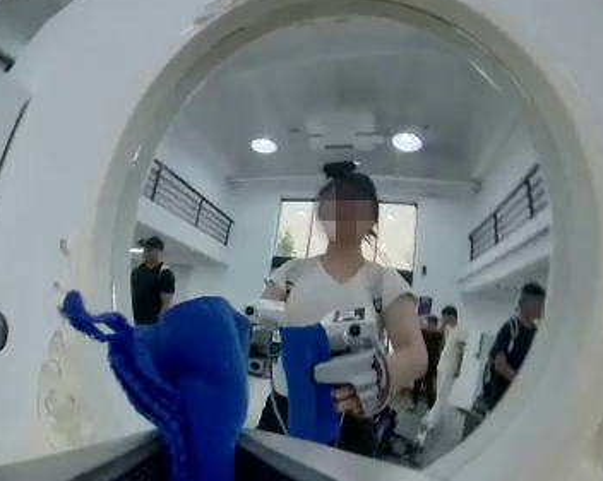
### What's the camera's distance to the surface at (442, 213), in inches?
246.5 inches.

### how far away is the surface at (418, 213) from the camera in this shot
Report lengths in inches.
253.3 inches.

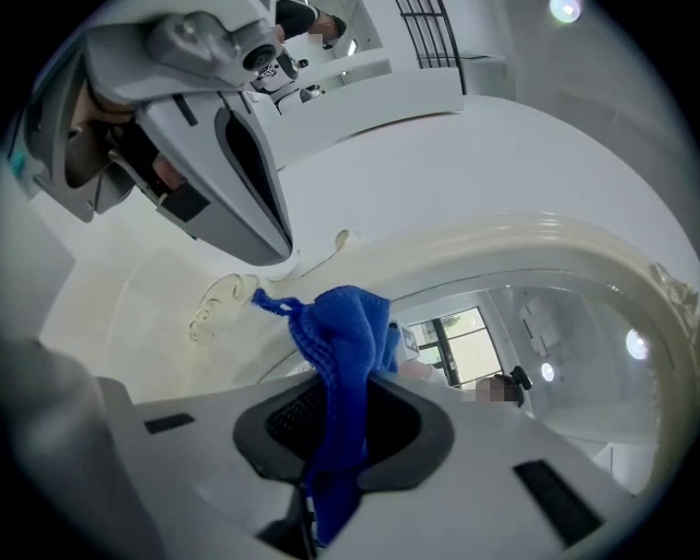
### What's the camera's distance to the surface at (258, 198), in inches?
2.8 inches.

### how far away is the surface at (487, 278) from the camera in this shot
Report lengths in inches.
4.8 inches.

